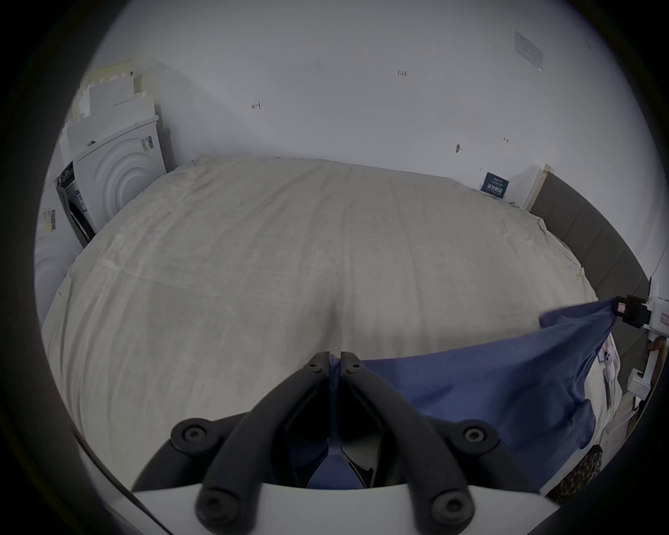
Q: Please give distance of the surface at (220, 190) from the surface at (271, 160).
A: About 13.3 in
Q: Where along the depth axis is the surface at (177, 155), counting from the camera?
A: About 32.1 in
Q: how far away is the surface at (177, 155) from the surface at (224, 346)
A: About 50.7 in
